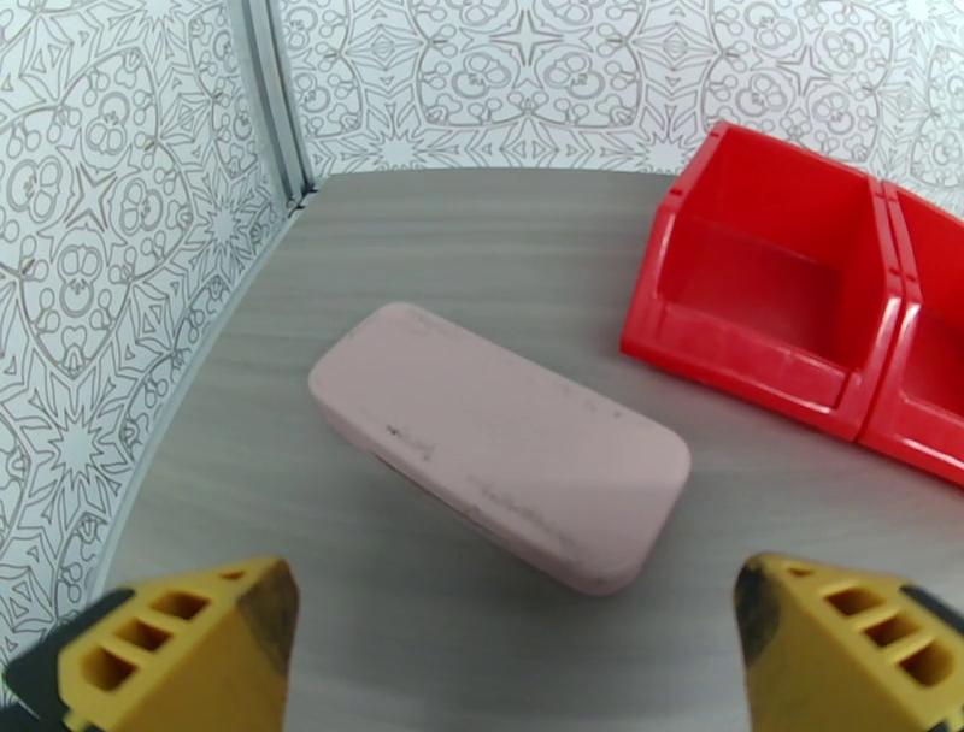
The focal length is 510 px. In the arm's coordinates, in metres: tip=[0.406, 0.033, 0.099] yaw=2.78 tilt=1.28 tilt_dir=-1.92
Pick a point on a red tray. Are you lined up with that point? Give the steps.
Red tray: pixel (768, 293)
Where the gripper would land if lowered straight down: (516, 668)
Offset right in the picture ≈ 0.157 m
Offset up in the picture ≈ 0.190 m
Picture right, in the arm's axes = (cos(yaw), sin(yaw)) = (cos(2.78), sin(2.78)) = (-0.935, 0.354)
Picture up, in the arm's axes = (-sin(yaw), cos(yaw)) = (-0.354, -0.935)
Move = offset right × picture right + offset up × picture up = 0.157 × (-0.935, 0.354) + 0.190 × (-0.354, -0.935) = (-0.214, -0.122) m
New position = tip + move = (0.406, 0.033) + (-0.214, -0.122) = (0.192, -0.089) m
Distance to move = √((-0.214)² + (-0.122)²) = 0.246 m
Lined up (within 0.02 m)? 0.246 ≥ 0.02, so no
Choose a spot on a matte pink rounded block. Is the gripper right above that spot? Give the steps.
Matte pink rounded block: pixel (564, 476)
Where the gripper would land if lowered straight down: (516, 668)
Offset right in the picture ≈ 0.018 m
Offset up in the picture ≈ 0.065 m
Picture right, in the arm's axes = (cos(yaw), sin(yaw)) = (cos(2.78), sin(2.78)) = (-0.935, 0.354)
Picture up, in the arm's axes = (-sin(yaw), cos(yaw)) = (-0.354, -0.935)
Move = offset right × picture right + offset up × picture up = 0.018 × (-0.935, 0.354) + 0.065 × (-0.354, -0.935) = (-0.040, -0.054) m
New position = tip + move = (0.406, 0.033) + (-0.040, -0.054) = (0.366, -0.021) m
Distance to move = √((-0.040)² + (-0.054)²) = 0.067 m
Lined up (within 0.02 m)? 0.067 ≥ 0.02, so no
